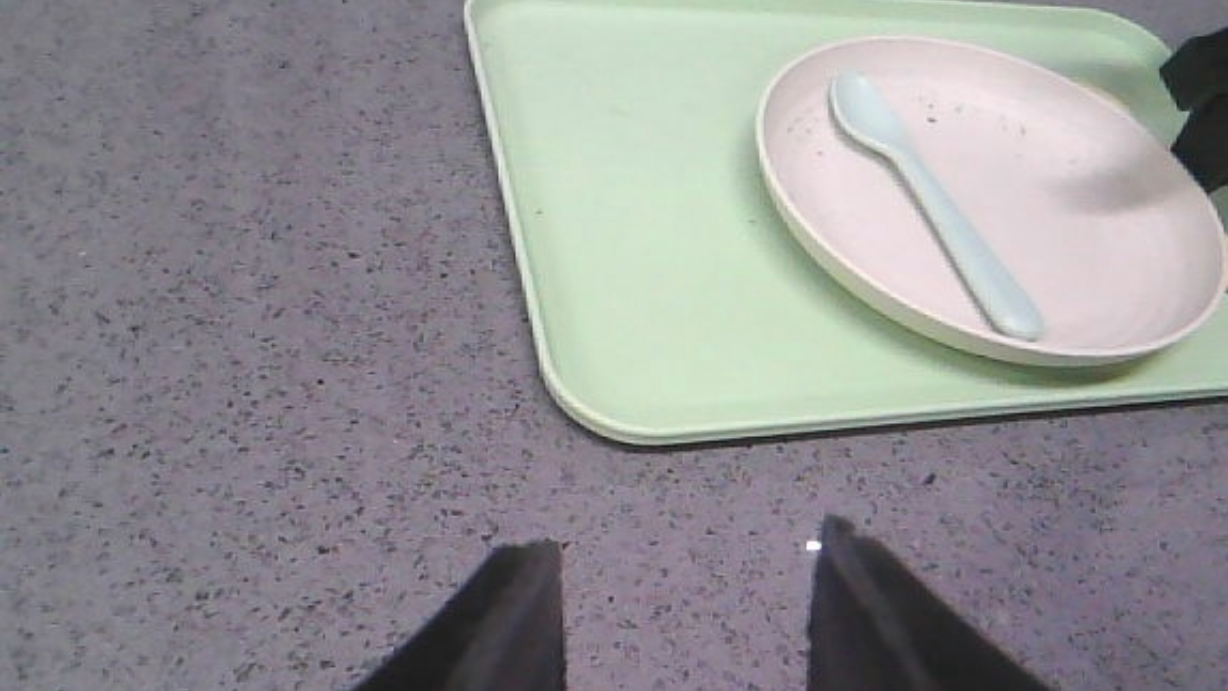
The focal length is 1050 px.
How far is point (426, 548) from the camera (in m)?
0.30
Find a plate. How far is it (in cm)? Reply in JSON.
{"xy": [1092, 212], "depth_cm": 46.8}
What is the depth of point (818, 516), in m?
0.34
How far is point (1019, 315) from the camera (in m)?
0.40
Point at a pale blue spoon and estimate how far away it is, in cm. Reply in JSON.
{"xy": [867, 120], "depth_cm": 46.7}
